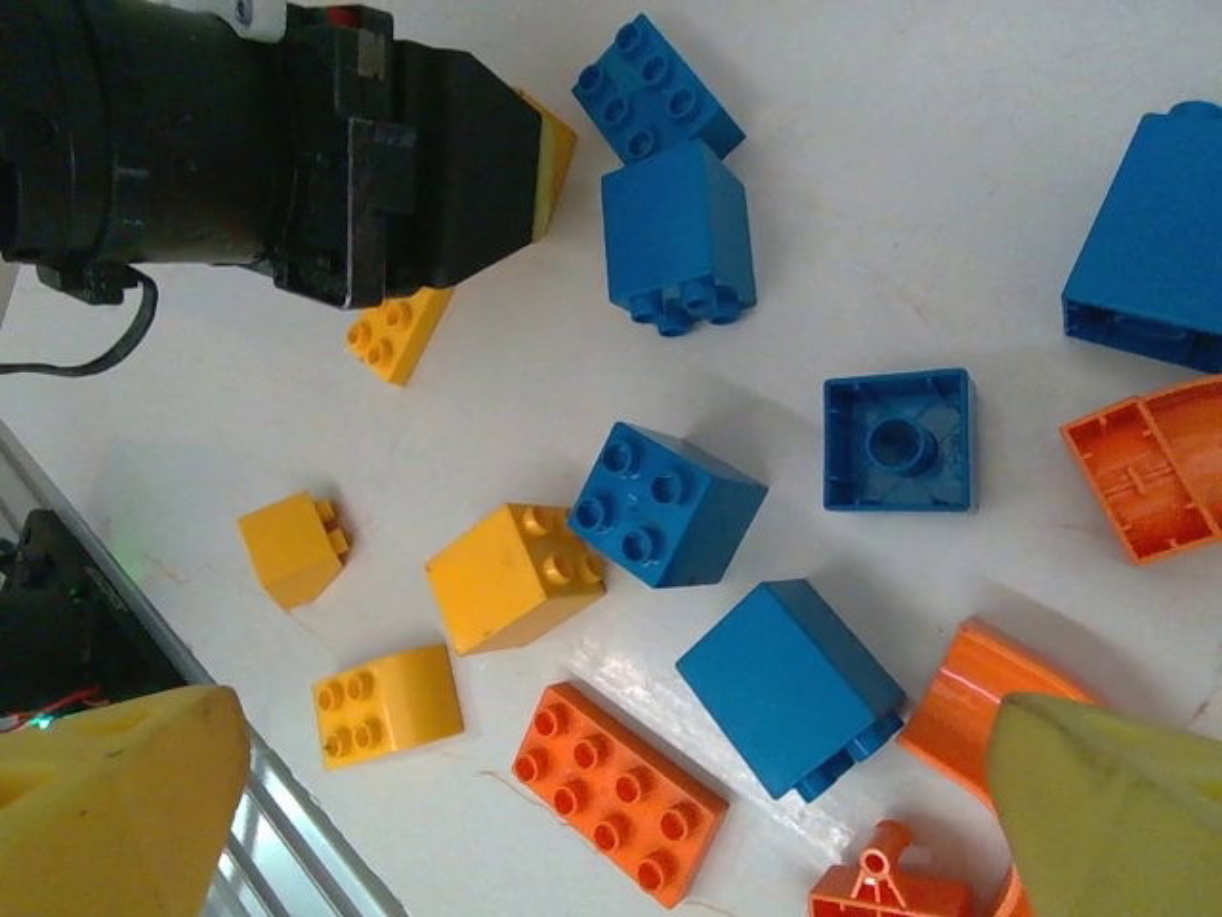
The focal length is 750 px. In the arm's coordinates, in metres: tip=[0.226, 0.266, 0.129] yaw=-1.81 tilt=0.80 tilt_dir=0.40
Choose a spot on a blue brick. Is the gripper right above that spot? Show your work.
Blue brick: at (791, 686)
Where the gripper would land: (817, 659)
Error right in the image ≈ -0.006 m
Error up in the image ≈ -0.007 m
Image right, in the arm's axes = (cos(yaw), sin(yaw)) = (cos(-1.81), sin(-1.81)) = (-0.237, -0.972)
Image up, in the arm's axes = (-sin(yaw), cos(yaw)) = (0.972, -0.237)
Move = error right × image right + error up × image up = -0.006 × (-0.237, -0.972) + (-0.007) × (0.972, -0.237) = (-0.005, 0.007) m
New position = tip + move = (0.226, 0.266) + (-0.005, 0.007) = (0.221, 0.273) m
Distance to move = √((-0.005)² + 0.007²) = 0.009 m
Lined up (within 0.02 m)? 0.009 < 0.02, so yes
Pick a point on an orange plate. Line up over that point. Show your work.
Orange plate: at (646, 812)
Where the gripper would land: (817, 659)
Error right in the image ≈ -0.056 m
Error up in the image ≈ -0.049 m
Image right, in the arm's axes = (cos(yaw), sin(yaw)) = (cos(-1.81), sin(-1.81)) = (-0.237, -0.972)
Image up, in the arm's axes = (-sin(yaw), cos(yaw)) = (0.972, -0.237)
Move = error right × image right + error up × image up = -0.056 × (-0.237, -0.972) + (-0.049) × (0.972, -0.237) = (-0.034, 0.066) m
New position = tip + move = (0.226, 0.266) + (-0.034, 0.066) = (0.192, 0.332) m
Distance to move = √((-0.034)² + 0.066²) = 0.074 m
Lined up to begin with (within 0.02 m)? 0.074 ≥ 0.02, so no
